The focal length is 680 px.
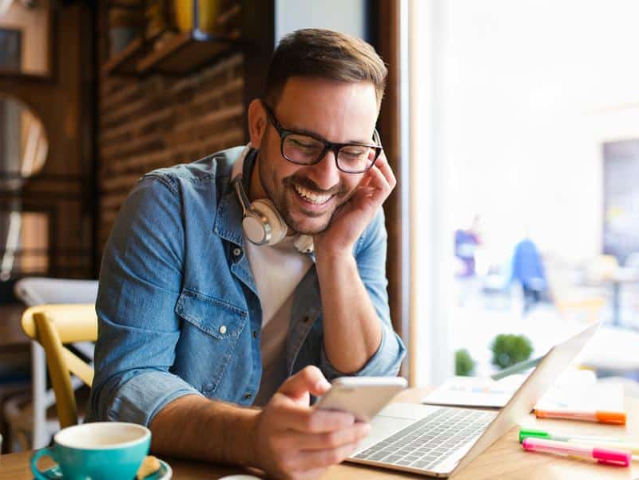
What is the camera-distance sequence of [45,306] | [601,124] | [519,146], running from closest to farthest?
[45,306] < [519,146] < [601,124]

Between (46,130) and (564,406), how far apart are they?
3.89 metres

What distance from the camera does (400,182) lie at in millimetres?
2191

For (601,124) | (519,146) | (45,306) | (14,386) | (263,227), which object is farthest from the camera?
(601,124)

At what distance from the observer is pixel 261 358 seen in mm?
1449

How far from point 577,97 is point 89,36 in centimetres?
322

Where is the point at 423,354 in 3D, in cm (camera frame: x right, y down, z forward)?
(34, 38, 224)

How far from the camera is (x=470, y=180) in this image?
2.95 metres

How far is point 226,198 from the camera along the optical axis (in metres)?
1.35

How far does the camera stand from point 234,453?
2.79ft

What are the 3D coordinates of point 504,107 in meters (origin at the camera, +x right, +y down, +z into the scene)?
(1.02, -0.73, 3.73)

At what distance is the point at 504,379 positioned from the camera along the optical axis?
143 cm

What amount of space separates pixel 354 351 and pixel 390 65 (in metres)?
1.18

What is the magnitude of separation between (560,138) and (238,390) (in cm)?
428

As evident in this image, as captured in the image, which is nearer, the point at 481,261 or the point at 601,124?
the point at 481,261

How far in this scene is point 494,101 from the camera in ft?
11.8

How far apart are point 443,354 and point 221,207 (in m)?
1.23

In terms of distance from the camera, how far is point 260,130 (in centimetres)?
135

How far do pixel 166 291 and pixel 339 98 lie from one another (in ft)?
1.47

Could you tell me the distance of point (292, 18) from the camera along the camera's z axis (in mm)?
2138

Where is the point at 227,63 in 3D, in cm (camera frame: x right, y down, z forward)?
(-35, -68, 262)

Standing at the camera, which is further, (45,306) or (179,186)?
(45,306)

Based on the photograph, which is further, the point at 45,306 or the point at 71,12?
the point at 71,12
